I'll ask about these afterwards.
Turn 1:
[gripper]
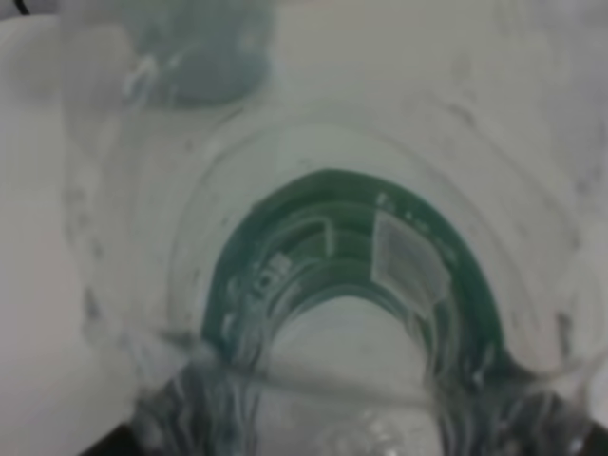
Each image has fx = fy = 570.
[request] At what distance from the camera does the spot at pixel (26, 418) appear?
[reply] around 0.145 meters
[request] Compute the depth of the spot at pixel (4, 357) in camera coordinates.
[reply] around 0.157 meters
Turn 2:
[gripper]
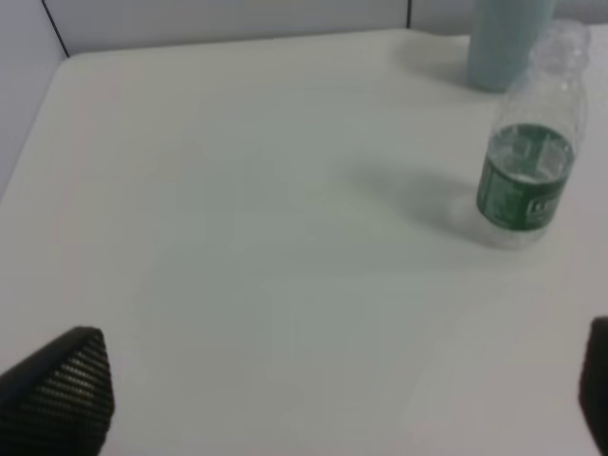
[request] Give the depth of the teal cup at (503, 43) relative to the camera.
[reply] around 0.548 meters
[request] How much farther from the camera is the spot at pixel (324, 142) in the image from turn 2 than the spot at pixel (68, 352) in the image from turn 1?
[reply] 0.382 meters
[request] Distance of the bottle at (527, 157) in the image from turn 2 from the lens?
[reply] around 0.386 meters
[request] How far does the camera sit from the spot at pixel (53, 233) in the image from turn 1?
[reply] around 0.187 meters
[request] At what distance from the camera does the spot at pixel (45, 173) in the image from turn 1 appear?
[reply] around 0.206 meters
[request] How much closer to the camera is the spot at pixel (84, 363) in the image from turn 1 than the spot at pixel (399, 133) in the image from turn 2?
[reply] 0.387 meters
